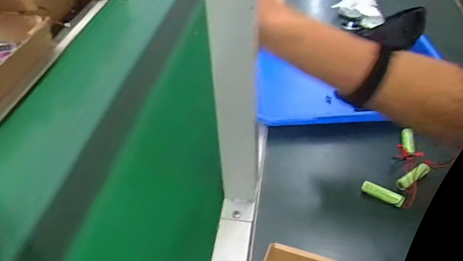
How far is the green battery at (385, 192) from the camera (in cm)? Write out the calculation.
Edge pixels: (362, 185), (403, 203)
Physical size ≈ 5.7 cm
Size in pixels = √((403 − 362)² + (203 − 185)²) = 45 px
Focal length ≈ 380 px
Depth = focal length × physical size ÷ size in pixels = 380 × 5.7 ÷ 45 = 48.1 cm
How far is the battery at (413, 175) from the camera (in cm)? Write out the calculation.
Edge pixels: (397, 187), (429, 165)
Physical size ≈ 5.0 cm
Size in pixels = √((429 − 397)² + (187 − 165)²) = 39 px
Depth = focal length × physical size ÷ size in pixels = 380 × 5.0 ÷ 39 = 48.7 cm
